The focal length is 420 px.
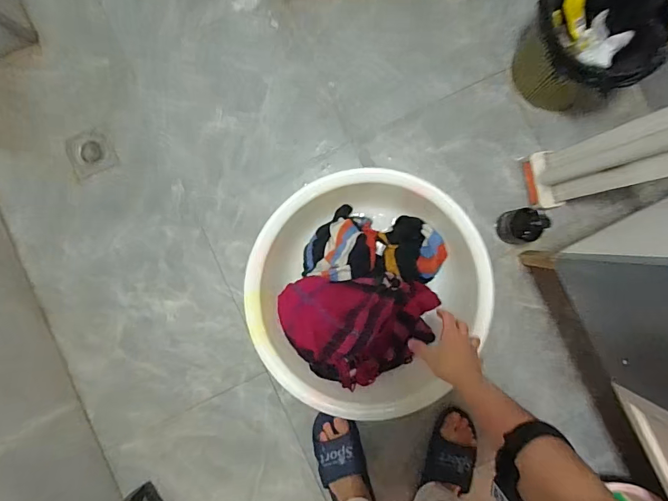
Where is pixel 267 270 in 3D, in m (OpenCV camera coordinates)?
(-0.125, 0.036, 0.852)

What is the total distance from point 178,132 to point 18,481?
703 mm

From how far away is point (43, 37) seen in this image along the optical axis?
3.166ft

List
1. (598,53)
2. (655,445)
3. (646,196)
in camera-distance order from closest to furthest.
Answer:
(655,445) → (598,53) → (646,196)

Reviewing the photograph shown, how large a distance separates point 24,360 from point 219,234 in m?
0.436

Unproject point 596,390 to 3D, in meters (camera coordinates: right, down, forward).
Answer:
(0.583, 0.306, 0.892)

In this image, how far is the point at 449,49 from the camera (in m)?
0.927

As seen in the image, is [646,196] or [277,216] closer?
[277,216]

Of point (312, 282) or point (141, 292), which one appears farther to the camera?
point (141, 292)

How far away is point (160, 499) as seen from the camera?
3.119 ft

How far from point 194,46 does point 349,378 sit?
32.22 inches

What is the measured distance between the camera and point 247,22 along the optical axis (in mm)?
964

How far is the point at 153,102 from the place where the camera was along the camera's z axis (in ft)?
3.203

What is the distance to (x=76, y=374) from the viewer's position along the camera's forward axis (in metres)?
0.972

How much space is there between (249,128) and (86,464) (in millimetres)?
761

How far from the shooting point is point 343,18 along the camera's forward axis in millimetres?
928

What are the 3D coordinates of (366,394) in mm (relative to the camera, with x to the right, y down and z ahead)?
(72, 286, 861)

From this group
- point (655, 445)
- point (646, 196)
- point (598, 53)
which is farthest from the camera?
point (646, 196)

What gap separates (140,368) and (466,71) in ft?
3.243

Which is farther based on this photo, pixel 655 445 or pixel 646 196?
pixel 646 196

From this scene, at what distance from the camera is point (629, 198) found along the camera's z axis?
881mm

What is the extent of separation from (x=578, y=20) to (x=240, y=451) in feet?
3.697

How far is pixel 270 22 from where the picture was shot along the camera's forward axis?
95.6 cm
